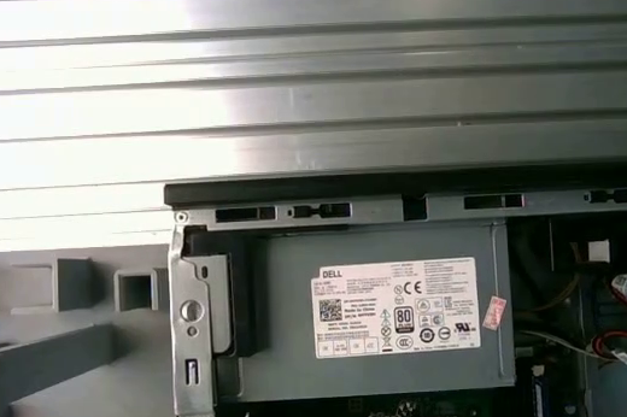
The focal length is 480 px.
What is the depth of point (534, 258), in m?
0.378
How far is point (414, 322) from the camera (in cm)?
22.4
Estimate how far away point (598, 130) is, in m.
0.386
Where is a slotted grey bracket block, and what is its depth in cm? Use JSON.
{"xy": [69, 272], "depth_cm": 34.4}
